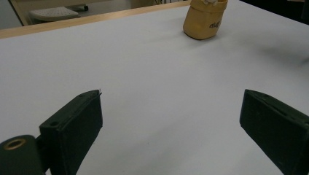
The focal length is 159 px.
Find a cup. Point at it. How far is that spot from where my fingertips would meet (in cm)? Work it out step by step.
Where the fingertips would meet: pixel (168, 98), depth ≈ 11.4 cm
Cup: pixel (203, 22), depth ≈ 32.2 cm
Forward = object depth - fingertip depth = 32.2 - 11.4 = 20.8 cm
Right of the fingertips ≈ 9.1 cm
Down from the fingertips ≈ -14.1 cm
Distance = √(forward² + right² + down²) = √(20.8² + 9.1² + (-14.1)²) = 26.7 cm
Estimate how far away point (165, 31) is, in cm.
36.9
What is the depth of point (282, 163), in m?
0.068
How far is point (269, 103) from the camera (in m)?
0.074
